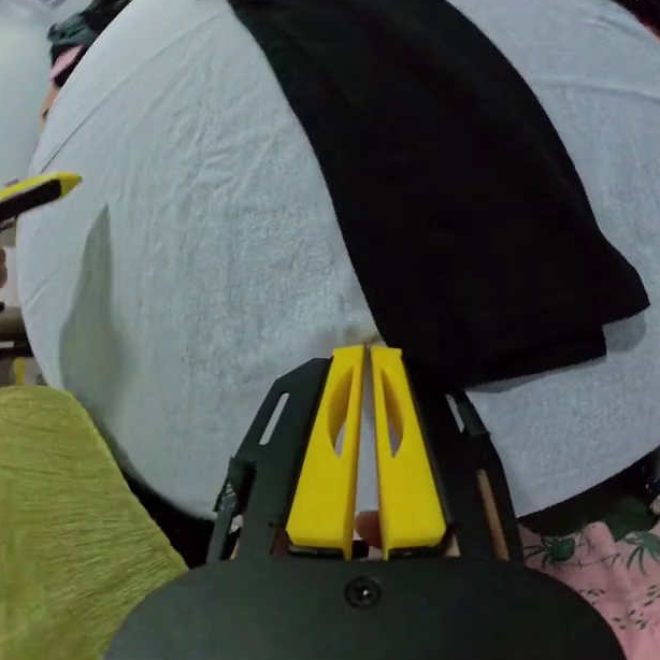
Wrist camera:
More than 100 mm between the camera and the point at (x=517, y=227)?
Yes
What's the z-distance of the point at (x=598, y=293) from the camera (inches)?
Approximately 6.5 in
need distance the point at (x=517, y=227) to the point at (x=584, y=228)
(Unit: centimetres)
Approximately 5.8 cm
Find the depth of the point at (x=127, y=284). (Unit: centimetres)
Approximately 32.1 cm
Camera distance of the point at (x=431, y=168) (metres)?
Approximately 0.210 m
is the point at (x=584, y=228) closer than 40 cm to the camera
Yes
